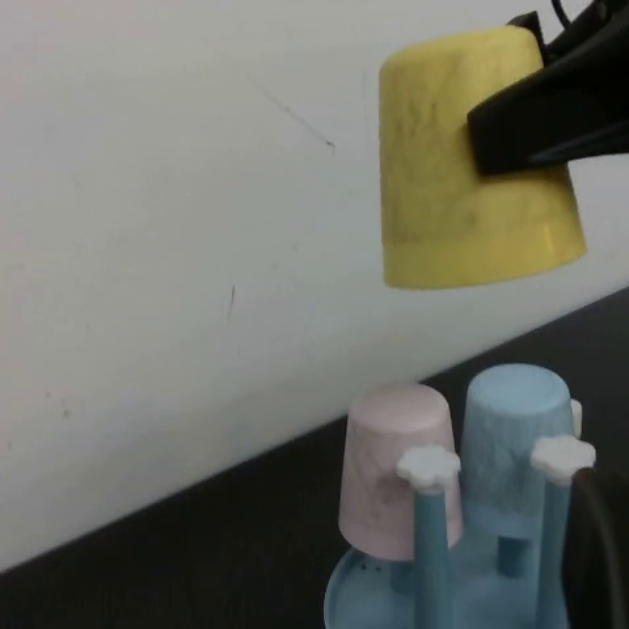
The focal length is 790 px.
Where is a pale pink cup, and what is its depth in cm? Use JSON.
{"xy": [397, 418], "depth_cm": 41.6}
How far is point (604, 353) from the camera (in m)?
0.810
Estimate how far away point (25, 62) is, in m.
0.494
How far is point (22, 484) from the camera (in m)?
0.559
